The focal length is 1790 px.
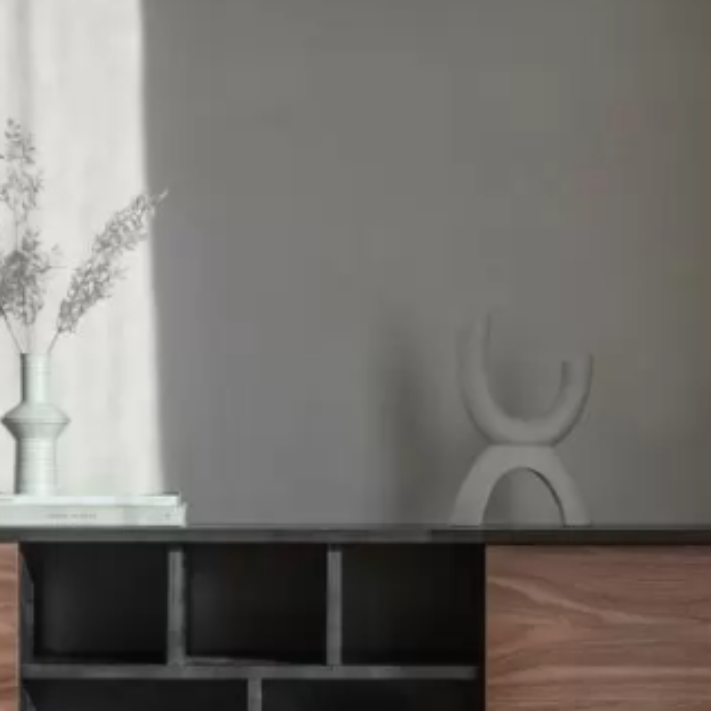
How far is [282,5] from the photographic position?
3.09 metres

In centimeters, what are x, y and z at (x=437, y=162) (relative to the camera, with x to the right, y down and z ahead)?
(14, -33, 308)

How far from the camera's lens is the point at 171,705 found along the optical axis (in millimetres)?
2934

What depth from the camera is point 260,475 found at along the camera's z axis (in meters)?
3.02

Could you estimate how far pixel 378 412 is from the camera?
120 inches

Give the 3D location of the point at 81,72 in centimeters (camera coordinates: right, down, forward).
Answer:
(-47, -48, 306)

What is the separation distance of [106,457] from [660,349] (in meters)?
0.96

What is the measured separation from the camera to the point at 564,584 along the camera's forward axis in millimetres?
2665

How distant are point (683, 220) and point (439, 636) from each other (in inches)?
32.3

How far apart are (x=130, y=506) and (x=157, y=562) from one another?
0.33 meters

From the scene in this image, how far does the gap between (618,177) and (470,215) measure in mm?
259

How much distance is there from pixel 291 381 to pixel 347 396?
0.10 m

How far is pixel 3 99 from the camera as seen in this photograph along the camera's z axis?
3048mm

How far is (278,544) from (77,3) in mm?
1023

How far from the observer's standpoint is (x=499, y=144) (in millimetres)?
3092

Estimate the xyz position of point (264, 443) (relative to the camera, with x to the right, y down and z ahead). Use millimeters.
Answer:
(-153, 150, 3028)

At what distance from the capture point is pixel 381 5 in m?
3.10

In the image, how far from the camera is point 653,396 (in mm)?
3075
